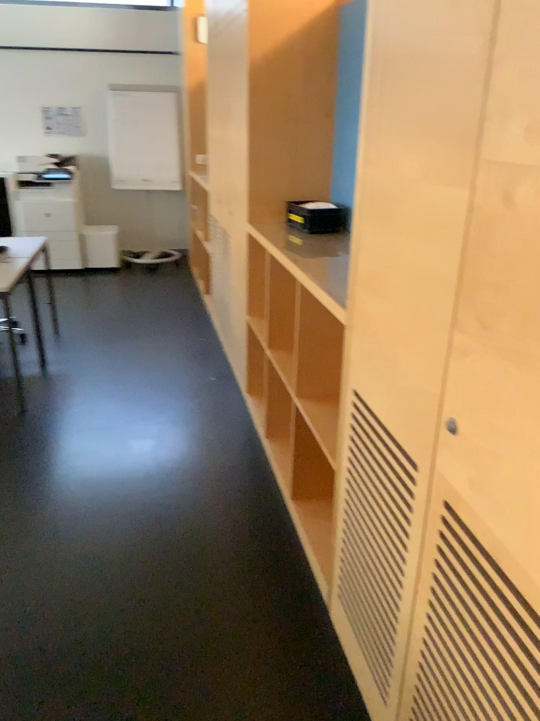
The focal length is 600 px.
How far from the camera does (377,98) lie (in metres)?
1.38

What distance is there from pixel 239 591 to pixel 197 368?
2057mm

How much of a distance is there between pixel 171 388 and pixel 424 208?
2.72m

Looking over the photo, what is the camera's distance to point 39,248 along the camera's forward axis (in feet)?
13.5

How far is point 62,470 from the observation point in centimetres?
285

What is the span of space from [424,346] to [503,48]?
562 mm

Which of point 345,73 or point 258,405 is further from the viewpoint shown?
point 258,405

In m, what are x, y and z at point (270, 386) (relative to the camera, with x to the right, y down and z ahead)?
(0.01, 0.17, 3.06)

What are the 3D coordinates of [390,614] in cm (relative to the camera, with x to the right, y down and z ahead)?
(31, 66, 152)

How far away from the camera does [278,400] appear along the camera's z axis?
290cm

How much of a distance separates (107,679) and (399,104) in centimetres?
178

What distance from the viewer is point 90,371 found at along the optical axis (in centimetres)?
392

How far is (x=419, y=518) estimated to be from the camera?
4.24 feet

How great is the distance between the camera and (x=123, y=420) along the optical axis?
10.9ft

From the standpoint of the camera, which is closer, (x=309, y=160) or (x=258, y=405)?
(x=309, y=160)

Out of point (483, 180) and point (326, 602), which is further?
point (326, 602)

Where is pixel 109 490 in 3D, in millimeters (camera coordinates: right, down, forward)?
(-721, 621, 2707)

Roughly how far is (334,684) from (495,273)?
1.40 m

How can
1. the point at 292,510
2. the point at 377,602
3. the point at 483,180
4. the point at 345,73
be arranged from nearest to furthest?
the point at 483,180 < the point at 377,602 < the point at 292,510 < the point at 345,73

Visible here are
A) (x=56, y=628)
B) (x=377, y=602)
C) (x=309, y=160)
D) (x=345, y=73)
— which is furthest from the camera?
(x=309, y=160)

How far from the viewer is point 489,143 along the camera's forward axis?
0.96 metres

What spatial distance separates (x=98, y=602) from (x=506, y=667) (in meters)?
1.50

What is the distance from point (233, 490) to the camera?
2723 mm
